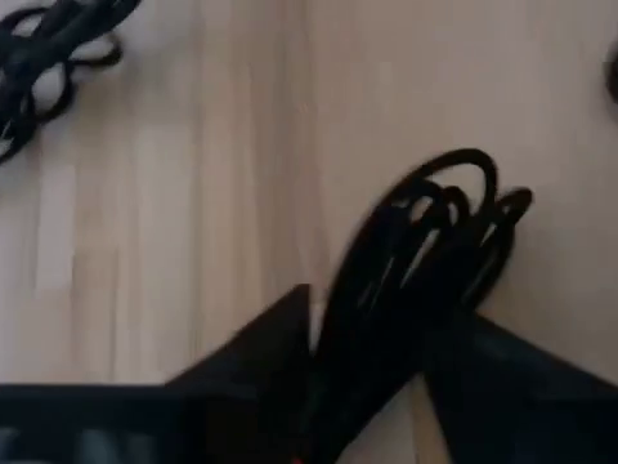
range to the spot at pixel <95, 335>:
174 mm.
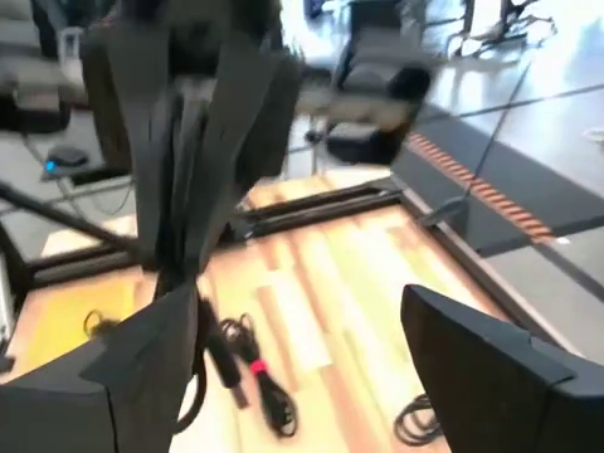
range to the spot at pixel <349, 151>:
205 mm.
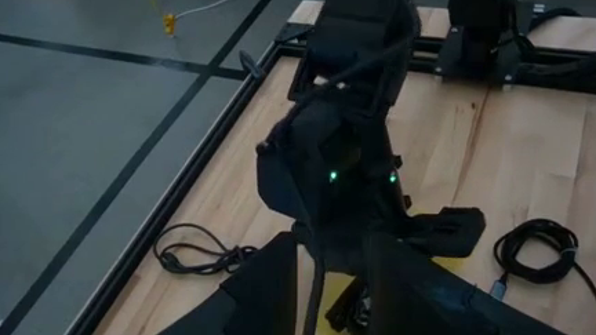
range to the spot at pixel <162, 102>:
2271 mm.
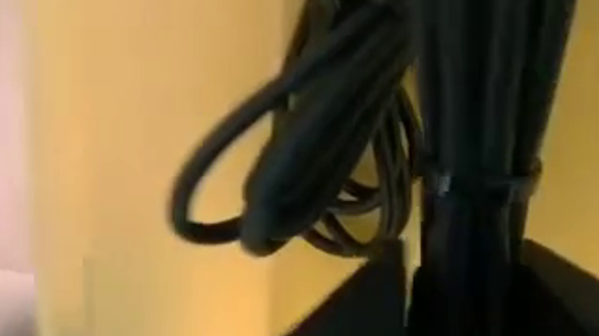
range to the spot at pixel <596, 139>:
124 mm.
